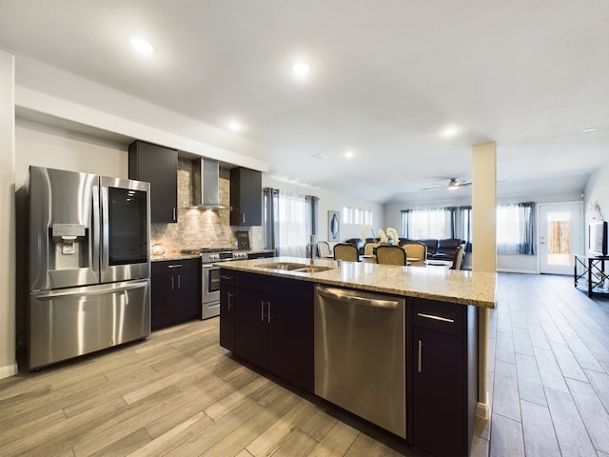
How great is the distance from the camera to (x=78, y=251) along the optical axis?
2.55m

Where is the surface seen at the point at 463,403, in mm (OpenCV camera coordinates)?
(793, 869, 1284)

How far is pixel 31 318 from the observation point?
2297mm

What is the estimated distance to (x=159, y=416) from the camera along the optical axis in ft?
5.83

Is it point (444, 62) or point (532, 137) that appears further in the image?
point (532, 137)

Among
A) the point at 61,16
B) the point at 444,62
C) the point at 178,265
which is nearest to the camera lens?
the point at 61,16

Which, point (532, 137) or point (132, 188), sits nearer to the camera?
point (132, 188)

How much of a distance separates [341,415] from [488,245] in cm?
365

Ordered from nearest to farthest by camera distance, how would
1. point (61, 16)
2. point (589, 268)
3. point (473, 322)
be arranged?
point (473, 322)
point (61, 16)
point (589, 268)

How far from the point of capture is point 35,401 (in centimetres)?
194

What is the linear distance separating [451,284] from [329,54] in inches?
78.8

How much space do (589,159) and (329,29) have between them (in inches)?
254

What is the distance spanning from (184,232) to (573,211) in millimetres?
10258

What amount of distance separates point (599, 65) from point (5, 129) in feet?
17.1

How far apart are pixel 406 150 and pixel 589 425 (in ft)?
13.4

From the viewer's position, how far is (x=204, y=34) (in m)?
1.94

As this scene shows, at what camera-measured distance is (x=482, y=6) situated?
167 centimetres

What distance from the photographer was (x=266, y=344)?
221 centimetres

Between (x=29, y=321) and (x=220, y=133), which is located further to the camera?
(x=220, y=133)

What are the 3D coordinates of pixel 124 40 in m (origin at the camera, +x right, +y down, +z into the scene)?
(-1.40, -1.46, 2.01)

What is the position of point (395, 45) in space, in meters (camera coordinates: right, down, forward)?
(0.72, -1.45, 2.04)

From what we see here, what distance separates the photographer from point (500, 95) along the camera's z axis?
276 centimetres

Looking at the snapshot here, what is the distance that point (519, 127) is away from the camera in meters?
3.54
